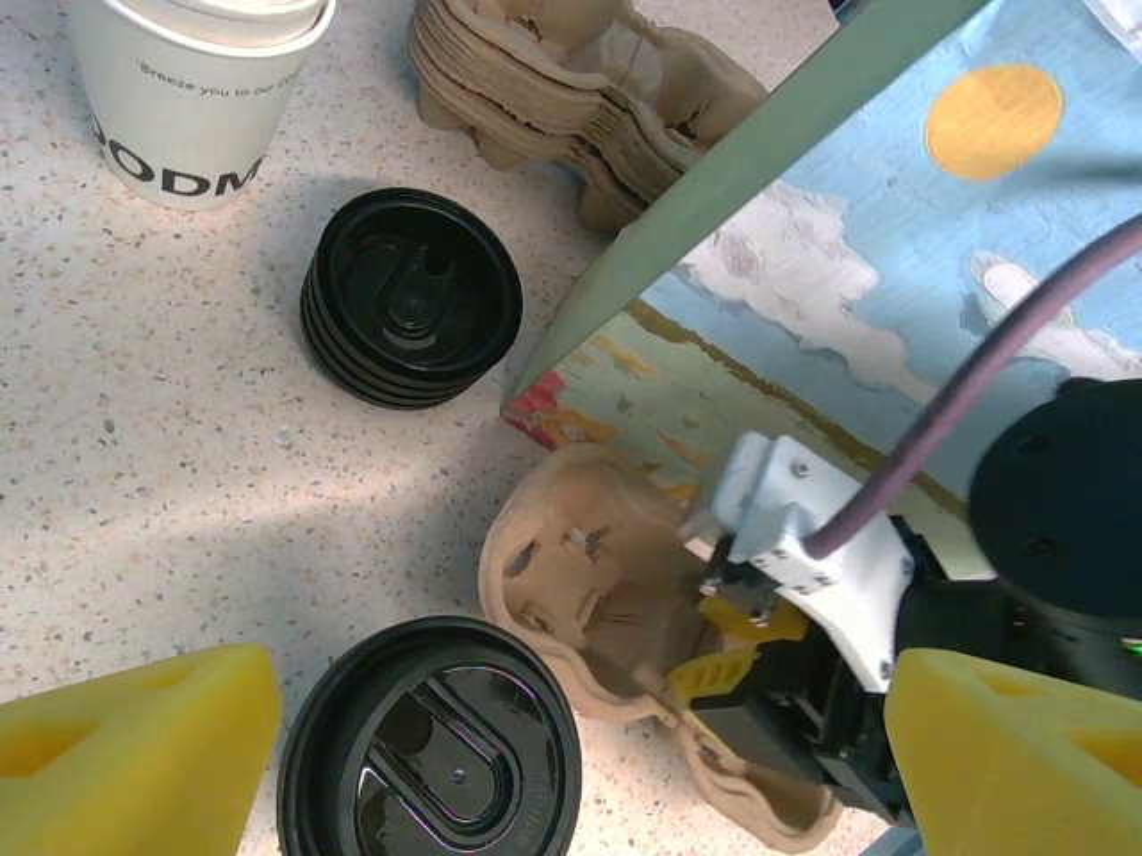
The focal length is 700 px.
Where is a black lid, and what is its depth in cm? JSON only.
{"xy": [430, 758], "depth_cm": 18.8}
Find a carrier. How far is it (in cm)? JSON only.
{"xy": [589, 571], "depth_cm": 34.9}
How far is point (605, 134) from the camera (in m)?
0.365
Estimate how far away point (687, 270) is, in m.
0.237
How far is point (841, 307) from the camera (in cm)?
22.2
